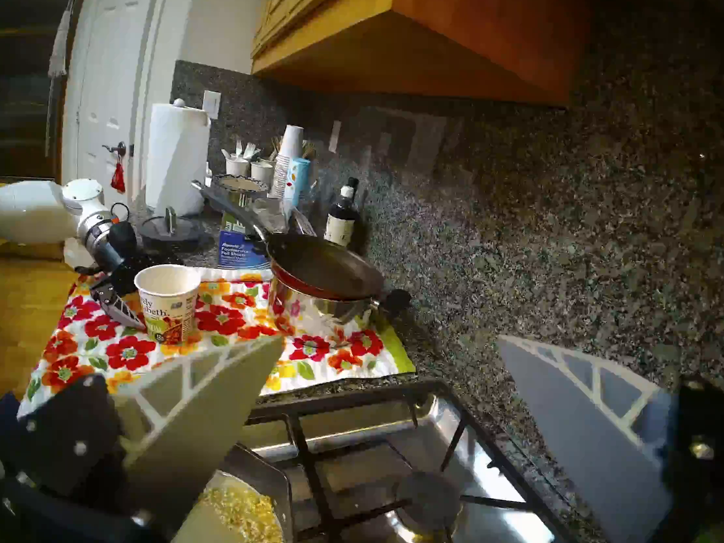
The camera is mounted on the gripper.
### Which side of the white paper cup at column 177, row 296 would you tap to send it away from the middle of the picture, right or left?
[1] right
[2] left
[1] right

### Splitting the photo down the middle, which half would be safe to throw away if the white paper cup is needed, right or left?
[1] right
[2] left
[1] right

